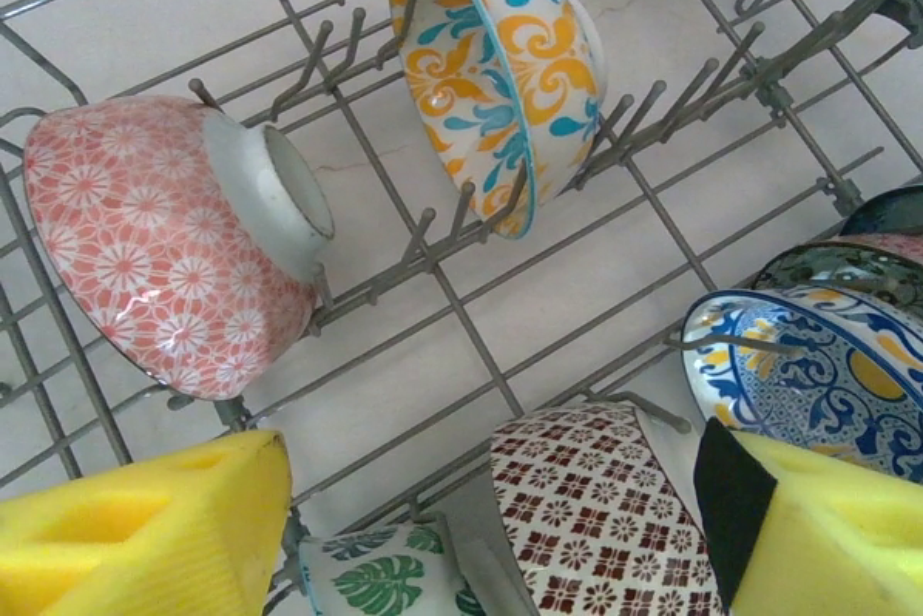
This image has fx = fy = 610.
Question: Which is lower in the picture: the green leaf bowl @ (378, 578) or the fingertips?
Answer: The green leaf bowl @ (378, 578) is lower in the picture.

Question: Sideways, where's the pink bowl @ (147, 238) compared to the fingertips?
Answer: Best guess: 4 in left.

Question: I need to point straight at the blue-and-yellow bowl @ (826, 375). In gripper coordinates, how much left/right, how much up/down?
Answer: Move the gripper 6 in right and 4 in down.

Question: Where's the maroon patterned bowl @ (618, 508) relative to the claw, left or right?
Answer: Right, that's it.

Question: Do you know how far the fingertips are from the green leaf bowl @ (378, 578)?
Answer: 5 in.

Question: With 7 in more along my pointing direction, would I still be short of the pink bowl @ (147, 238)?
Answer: No.

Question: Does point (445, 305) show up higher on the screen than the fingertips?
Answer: Yes.

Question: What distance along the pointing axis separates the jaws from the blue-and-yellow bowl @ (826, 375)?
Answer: 5 in ahead.

